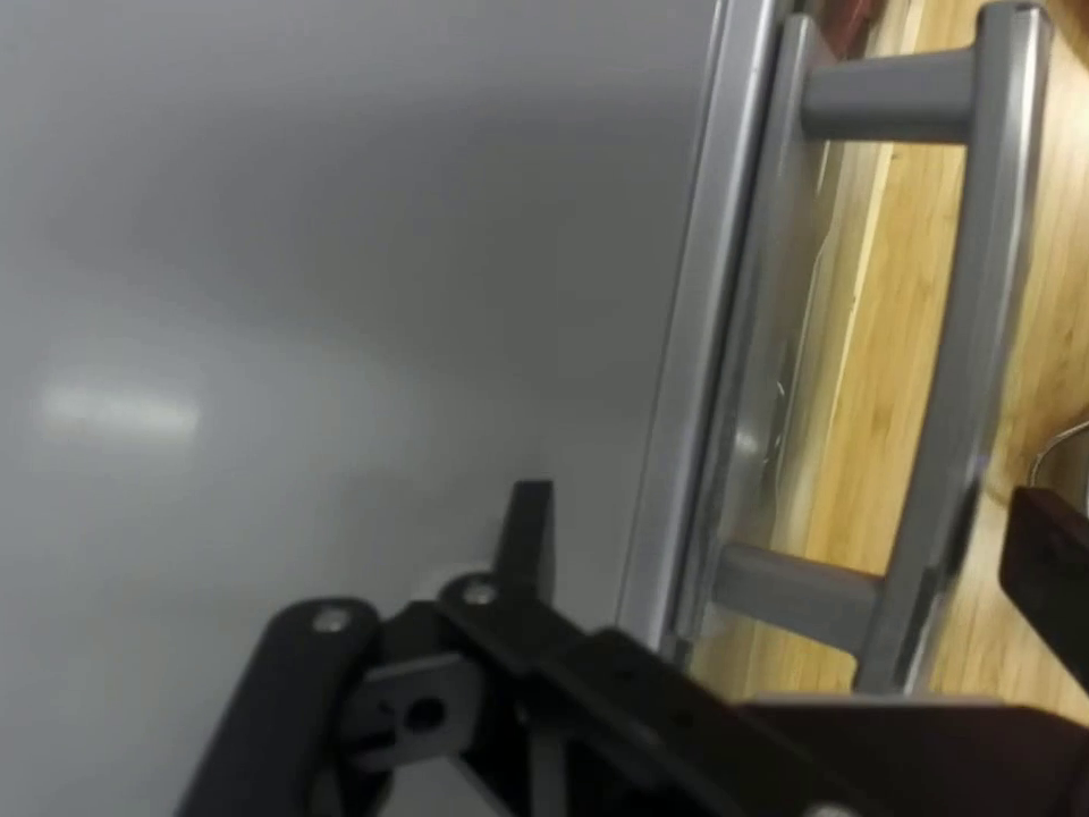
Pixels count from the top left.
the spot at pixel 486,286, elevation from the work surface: 9.8 inches.
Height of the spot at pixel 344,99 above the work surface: 9.9 inches.
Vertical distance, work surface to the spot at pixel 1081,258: 0.0 inches.
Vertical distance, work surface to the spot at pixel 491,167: 9.9 inches.
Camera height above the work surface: 16.6 inches.
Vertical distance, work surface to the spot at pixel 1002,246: 10.5 inches.
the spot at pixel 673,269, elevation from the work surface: 9.9 inches.
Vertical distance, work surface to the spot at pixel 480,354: 9.8 inches.
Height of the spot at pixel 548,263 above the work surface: 9.8 inches.
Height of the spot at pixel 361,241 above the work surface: 9.8 inches.
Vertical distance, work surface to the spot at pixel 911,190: 0.0 inches.
